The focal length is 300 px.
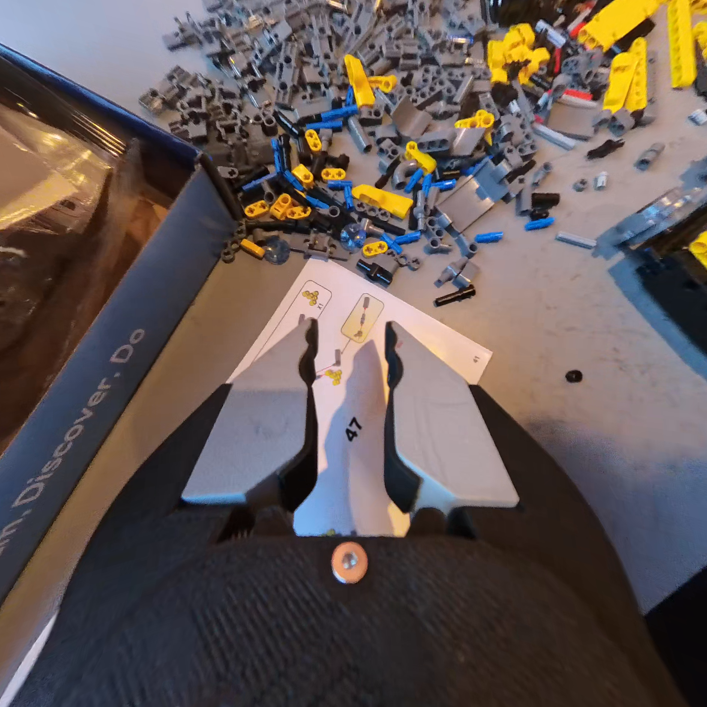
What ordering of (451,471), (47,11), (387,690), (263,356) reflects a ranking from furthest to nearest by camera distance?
(47,11) → (263,356) → (451,471) → (387,690)

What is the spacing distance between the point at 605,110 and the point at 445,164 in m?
0.11

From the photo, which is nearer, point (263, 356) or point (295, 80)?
point (263, 356)

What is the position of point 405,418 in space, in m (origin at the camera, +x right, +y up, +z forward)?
(0.014, -0.018, 0.082)

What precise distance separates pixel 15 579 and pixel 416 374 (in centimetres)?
23.3

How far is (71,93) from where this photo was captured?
13.8 centimetres

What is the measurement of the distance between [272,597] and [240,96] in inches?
10.44

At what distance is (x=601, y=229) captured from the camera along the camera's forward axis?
0.20 m

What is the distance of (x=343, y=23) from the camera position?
8.17 inches

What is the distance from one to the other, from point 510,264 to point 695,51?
0.689ft

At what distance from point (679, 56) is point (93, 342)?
399 millimetres

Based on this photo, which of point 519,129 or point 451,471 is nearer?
point 451,471

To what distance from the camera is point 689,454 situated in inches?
6.98

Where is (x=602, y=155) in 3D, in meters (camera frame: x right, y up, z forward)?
(0.165, 0.132, 0.201)

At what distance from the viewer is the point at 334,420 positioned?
0.17 m

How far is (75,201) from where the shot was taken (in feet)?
0.51

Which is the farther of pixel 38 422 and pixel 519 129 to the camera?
pixel 519 129

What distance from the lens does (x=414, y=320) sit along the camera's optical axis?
18.5cm

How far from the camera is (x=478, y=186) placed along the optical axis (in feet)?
0.63

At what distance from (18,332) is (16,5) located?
0.25 m

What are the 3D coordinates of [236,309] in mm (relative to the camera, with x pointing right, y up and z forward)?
(-71, 27, 184)

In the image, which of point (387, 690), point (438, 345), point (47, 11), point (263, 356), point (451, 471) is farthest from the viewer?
point (47, 11)

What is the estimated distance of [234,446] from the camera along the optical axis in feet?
0.24
